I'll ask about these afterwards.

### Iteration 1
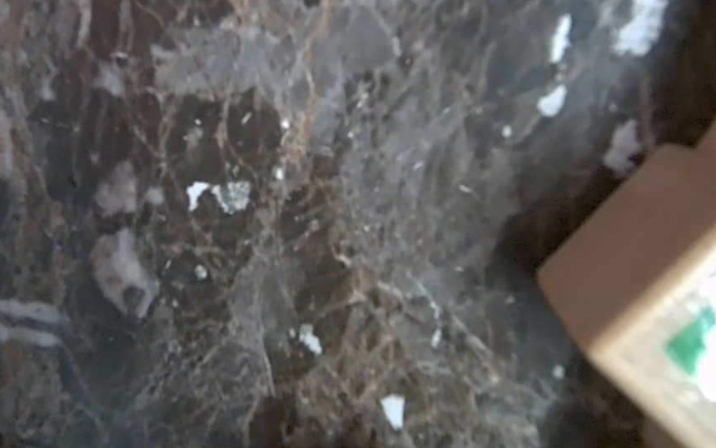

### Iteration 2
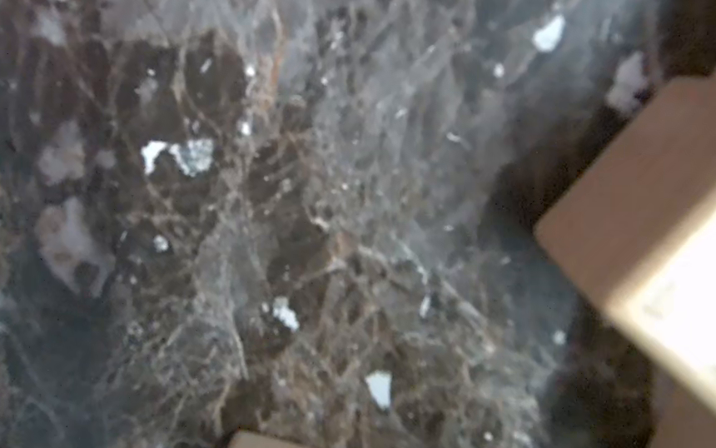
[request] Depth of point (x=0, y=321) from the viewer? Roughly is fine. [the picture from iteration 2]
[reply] Its depth is about 4 in.
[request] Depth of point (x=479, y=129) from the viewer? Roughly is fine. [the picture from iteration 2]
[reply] The depth is 3 in.
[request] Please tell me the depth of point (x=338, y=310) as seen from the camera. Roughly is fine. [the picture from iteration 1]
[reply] Somewhere near 4 in.
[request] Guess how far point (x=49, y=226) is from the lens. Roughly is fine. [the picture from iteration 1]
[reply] 4 in from the camera.
